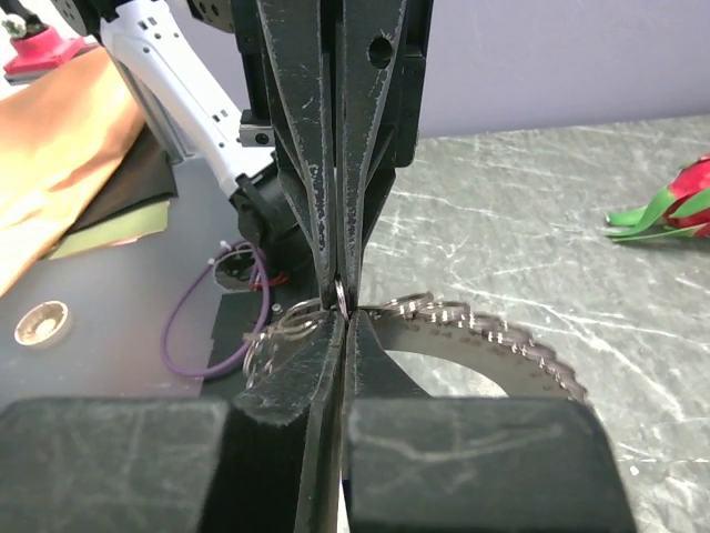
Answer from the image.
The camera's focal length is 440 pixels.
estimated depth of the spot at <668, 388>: 0.405m
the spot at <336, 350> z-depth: 0.105m
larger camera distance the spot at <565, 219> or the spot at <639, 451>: the spot at <565, 219>
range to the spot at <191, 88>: 0.426m
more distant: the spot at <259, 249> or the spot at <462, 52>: the spot at <462, 52>
